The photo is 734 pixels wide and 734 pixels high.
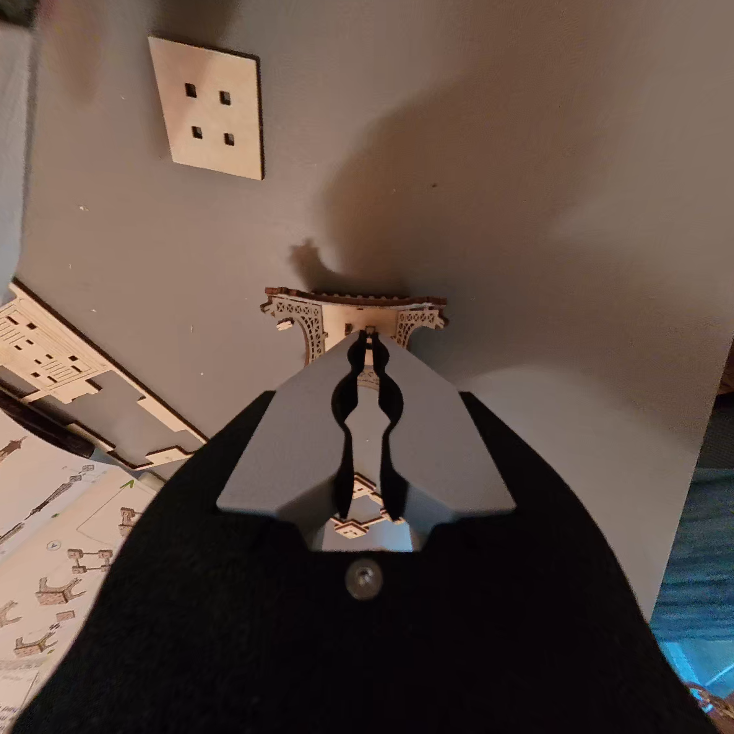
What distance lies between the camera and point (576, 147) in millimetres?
105

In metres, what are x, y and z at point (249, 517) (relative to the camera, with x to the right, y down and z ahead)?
(-0.024, 0.031, 0.063)

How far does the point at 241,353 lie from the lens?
172mm

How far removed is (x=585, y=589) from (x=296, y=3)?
0.156 metres

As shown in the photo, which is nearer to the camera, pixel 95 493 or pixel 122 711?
pixel 122 711

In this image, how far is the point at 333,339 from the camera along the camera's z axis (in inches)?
6.19

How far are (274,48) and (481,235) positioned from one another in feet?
0.301

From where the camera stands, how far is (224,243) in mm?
133

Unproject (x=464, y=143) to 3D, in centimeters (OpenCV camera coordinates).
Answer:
(3.3, -7.7, 10.6)

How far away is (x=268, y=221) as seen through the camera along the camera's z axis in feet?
0.414

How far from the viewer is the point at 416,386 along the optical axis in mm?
99

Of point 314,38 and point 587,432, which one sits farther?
point 587,432

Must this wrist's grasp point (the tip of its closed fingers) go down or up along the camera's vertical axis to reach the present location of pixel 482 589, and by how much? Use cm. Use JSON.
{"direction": "down", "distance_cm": 5.0}

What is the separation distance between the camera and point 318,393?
0.096 meters

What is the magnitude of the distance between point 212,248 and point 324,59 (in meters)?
0.080

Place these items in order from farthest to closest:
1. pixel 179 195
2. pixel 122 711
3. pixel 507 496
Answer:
pixel 179 195 → pixel 507 496 → pixel 122 711

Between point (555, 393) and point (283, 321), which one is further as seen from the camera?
point (555, 393)

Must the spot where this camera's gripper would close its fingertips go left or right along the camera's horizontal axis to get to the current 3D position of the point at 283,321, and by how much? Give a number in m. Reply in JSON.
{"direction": "left", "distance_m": 0.038}

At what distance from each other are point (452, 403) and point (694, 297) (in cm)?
13.5

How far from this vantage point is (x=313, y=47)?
9.3 cm

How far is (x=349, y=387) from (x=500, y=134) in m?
0.099

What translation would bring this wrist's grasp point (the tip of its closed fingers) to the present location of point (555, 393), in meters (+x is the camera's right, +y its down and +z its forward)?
(0.109, 0.030, 0.026)

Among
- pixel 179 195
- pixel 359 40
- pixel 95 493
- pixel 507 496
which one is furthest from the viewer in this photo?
pixel 95 493

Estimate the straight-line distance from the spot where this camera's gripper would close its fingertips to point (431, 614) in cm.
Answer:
11.9

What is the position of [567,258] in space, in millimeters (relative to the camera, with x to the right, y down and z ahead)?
(84, -46, 129)

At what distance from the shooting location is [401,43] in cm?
9.1

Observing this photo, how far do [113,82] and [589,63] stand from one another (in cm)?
14.9
